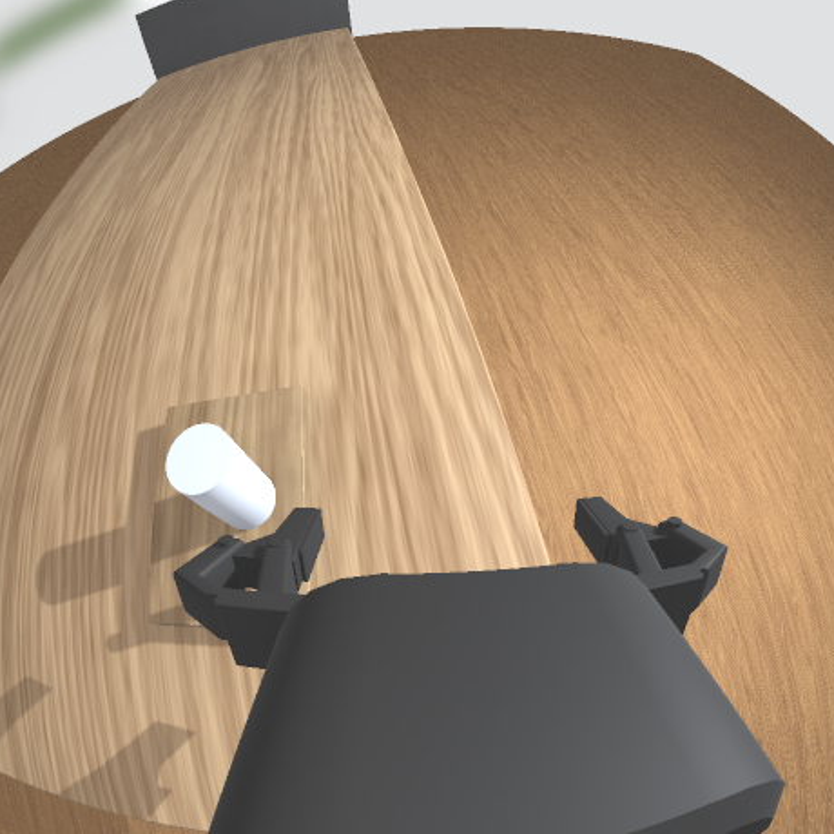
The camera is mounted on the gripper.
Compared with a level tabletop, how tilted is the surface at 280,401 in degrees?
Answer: Roughly 0°.
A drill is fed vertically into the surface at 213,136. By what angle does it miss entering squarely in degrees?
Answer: Roughly 0°.
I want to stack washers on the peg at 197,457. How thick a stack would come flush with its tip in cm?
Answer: Roughly 6.1 cm.
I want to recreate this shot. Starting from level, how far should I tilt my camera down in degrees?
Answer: Roughly 61°.
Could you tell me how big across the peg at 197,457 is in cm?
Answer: Roughly 3.7 cm.
